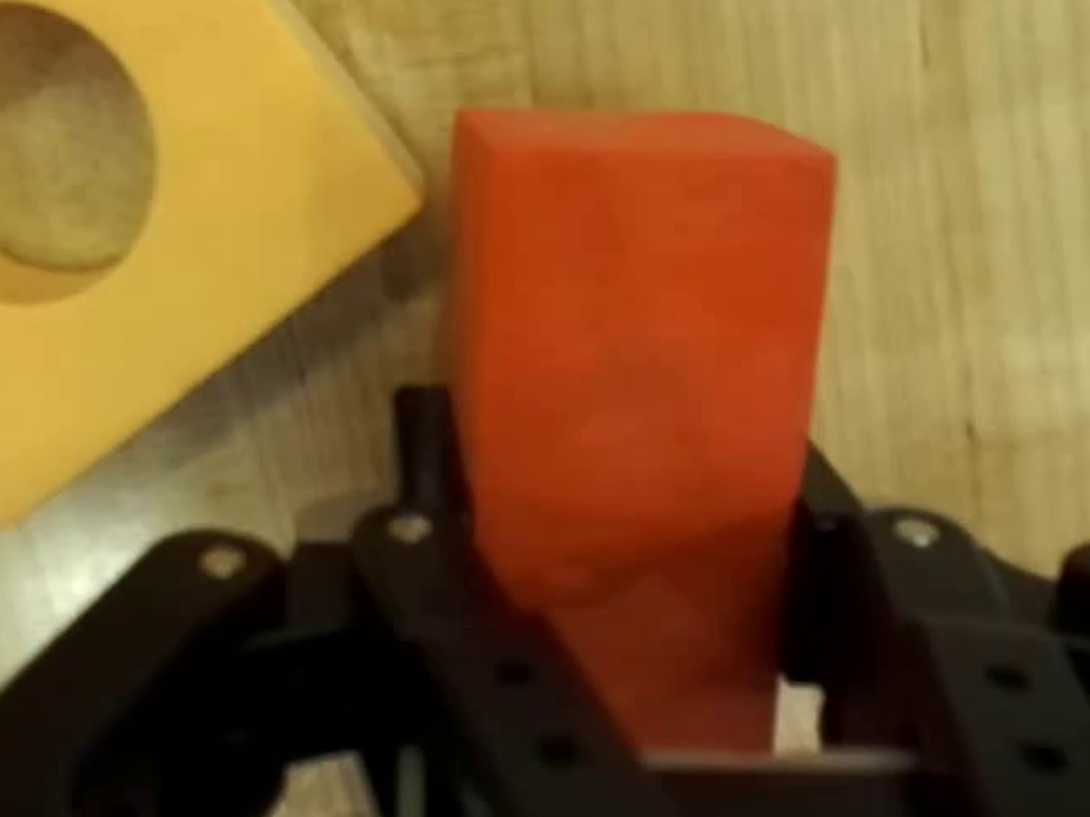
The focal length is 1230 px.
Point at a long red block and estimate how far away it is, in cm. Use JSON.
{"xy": [645, 221], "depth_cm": 13.1}
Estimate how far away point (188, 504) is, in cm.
18.9
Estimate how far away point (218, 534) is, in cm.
12.0
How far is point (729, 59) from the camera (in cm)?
17.2
